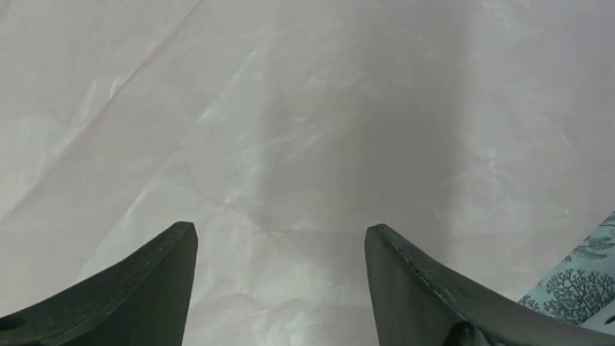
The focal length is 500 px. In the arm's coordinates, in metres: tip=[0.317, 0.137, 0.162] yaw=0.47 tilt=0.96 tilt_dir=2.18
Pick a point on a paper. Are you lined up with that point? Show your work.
Paper: pixel (282, 66)
Going straight down, the gripper lands at: (334, 221)
Offset right in the image: about -0.032 m
Offset up in the image: about 0.097 m
Image right, in the arm's axes = (cos(yaw), sin(yaw)) = (cos(0.47), sin(0.47)) = (0.892, 0.453)
Image up, in the arm's axes = (-sin(yaw), cos(yaw)) = (-0.453, 0.892)
Move = offset right * image right + offset up * image up = -0.032 * (0.892, 0.453) + 0.097 * (-0.453, 0.892) = (-0.072, 0.072) m
Goal = tip + move = (0.317, 0.137) + (-0.072, 0.072) = (0.245, 0.209) m
Distance to move = sqrt((-0.072)^2 + 0.072^2) = 0.102 m
Lined up (within 0.02 m)? 0.102 >= 0.02, so no
